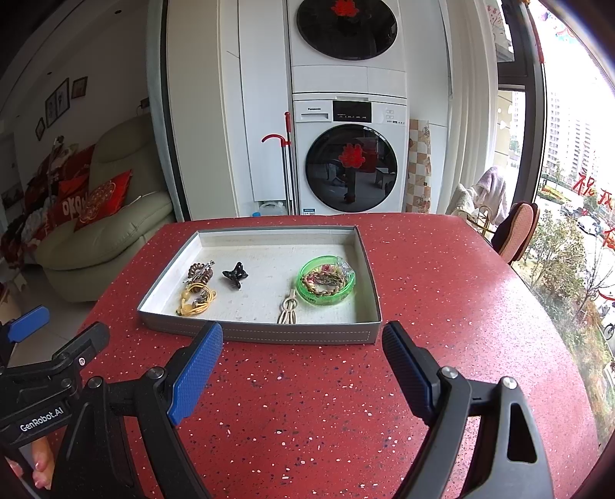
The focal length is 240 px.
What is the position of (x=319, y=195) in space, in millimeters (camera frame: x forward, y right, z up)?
(1270, 103, 367)

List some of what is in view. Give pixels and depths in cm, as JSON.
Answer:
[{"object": "tray", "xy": [293, 334], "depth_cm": 23.4}, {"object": "round box", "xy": [326, 283], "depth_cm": 30.8}, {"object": "table", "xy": [442, 291], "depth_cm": 29.4}]

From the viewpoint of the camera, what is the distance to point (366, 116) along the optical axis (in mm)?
993

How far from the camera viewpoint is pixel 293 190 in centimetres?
119.9

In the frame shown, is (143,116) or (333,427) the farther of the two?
(143,116)

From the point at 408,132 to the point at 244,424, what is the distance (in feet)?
4.373

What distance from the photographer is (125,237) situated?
2.484ft

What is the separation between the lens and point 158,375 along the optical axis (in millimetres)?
64

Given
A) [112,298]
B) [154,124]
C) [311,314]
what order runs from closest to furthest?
[311,314]
[112,298]
[154,124]

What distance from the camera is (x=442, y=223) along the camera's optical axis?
1.529 ft

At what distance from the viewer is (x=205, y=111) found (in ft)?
2.567

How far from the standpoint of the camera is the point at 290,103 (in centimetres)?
100.7

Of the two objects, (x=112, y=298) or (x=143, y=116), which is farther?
(x=143, y=116)

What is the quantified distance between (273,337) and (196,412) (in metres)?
0.115

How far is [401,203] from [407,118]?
49.8cm

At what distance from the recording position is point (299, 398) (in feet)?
0.639

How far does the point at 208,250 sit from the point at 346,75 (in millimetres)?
1074

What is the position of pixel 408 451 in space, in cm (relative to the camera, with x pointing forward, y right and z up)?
(13.6, 9.1, -16.1)
